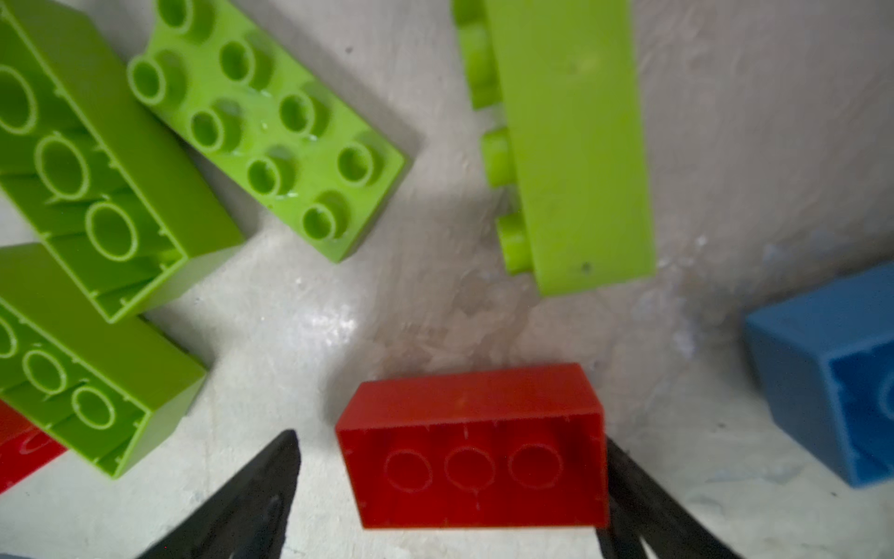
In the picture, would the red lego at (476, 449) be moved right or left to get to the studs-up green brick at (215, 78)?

Left.

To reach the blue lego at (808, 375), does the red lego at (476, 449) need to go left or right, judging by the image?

Right.

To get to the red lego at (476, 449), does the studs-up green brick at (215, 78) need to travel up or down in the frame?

Down.

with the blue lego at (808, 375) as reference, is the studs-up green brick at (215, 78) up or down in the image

Up.

